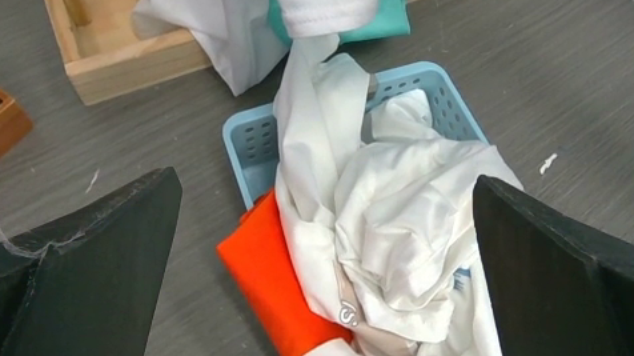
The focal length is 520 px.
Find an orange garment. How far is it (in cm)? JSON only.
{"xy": [255, 254], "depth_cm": 35.2}
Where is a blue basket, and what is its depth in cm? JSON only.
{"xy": [251, 128], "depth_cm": 44.1}
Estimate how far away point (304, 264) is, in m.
0.353
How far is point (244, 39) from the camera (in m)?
0.447
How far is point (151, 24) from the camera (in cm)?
52.0
